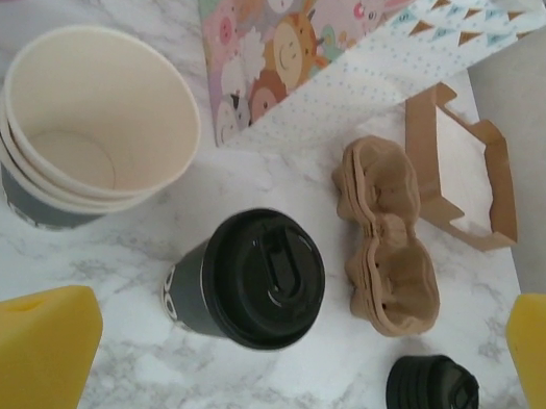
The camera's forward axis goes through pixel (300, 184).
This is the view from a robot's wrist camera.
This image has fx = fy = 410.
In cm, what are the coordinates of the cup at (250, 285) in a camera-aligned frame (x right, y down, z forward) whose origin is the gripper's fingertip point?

(-3.0, 2.8, 13.8)

